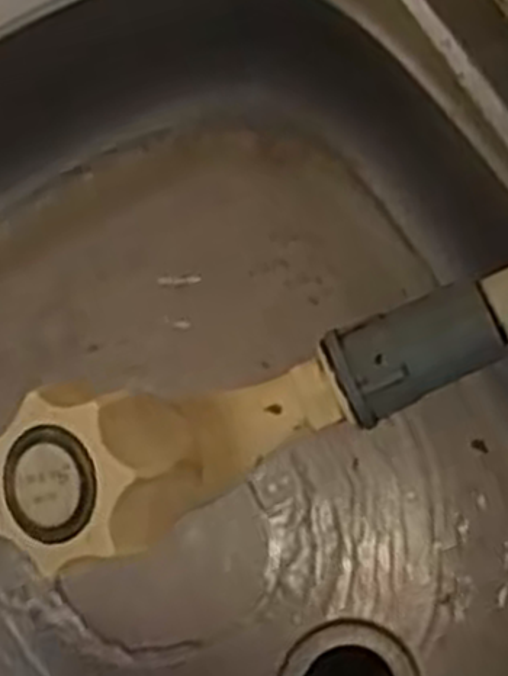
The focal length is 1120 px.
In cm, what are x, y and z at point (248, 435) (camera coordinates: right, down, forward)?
(-0.1, 3.0, 35.2)

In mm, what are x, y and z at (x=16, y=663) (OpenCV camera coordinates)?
(-114, 158, 576)

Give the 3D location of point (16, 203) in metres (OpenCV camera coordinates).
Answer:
(-0.124, -0.071, 0.600)

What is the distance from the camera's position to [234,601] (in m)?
0.564

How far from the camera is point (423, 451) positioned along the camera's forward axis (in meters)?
0.574

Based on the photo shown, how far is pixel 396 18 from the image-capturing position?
1.645 feet

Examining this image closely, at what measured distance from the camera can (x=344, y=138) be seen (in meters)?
0.596

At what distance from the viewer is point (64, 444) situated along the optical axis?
0.298 meters

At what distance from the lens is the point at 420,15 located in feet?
1.642

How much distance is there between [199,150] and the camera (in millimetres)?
609

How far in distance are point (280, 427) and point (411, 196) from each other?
26.8 cm

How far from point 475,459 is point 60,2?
301 mm

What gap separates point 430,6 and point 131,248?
204 millimetres

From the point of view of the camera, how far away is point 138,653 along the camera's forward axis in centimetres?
56.8

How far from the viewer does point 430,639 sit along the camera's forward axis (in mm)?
557
